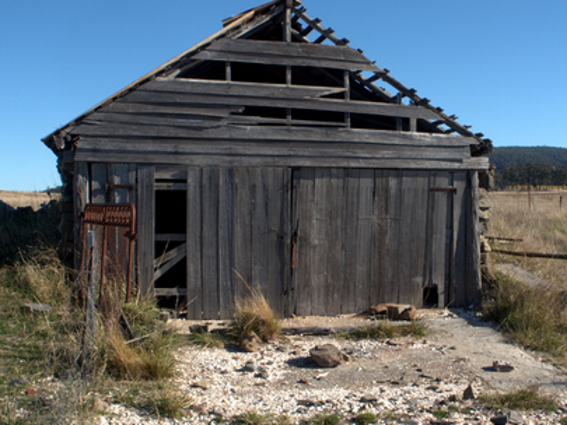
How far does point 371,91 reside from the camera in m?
9.29

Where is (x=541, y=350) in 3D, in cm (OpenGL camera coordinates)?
(328, -176, -745)

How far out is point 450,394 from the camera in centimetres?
586

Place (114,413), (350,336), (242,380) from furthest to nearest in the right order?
1. (350,336)
2. (242,380)
3. (114,413)

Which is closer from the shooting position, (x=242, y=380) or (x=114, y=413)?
(x=114, y=413)

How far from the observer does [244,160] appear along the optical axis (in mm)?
8817

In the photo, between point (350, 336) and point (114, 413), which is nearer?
point (114, 413)

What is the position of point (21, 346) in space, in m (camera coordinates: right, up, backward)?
(-2.76, -1.41, -6.78)

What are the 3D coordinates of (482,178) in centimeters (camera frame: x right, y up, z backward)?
(329, 57, -965)

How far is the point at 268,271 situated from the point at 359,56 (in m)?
3.55

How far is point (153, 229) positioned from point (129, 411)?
369 cm

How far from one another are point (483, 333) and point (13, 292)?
21.1 ft

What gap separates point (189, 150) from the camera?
8.65m

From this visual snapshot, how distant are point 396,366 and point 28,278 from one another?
5.14m

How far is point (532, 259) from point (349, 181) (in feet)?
19.2

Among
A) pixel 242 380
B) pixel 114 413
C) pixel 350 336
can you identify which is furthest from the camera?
pixel 350 336

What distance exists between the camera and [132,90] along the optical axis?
8.44 meters

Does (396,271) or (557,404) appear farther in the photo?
(396,271)

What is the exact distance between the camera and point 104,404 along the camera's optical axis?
17.4 feet

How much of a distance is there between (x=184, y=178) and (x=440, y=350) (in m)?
4.23

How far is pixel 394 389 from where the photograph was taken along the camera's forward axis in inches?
239

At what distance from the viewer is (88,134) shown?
27.5 feet

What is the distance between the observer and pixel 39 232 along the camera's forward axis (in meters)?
10.5
